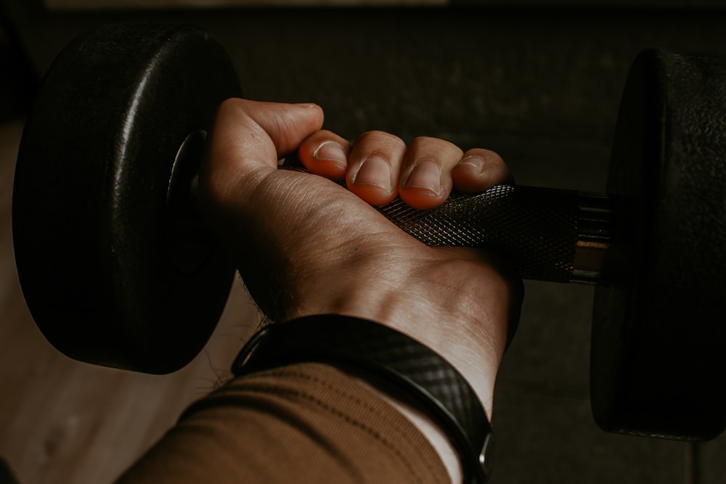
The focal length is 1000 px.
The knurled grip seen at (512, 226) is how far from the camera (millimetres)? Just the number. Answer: 368
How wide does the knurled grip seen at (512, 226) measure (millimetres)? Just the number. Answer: 32
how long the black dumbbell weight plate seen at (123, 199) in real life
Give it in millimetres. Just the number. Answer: 124
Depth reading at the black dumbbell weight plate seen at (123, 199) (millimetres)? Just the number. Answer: 355
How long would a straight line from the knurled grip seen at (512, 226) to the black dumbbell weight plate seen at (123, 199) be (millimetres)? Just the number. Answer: 141
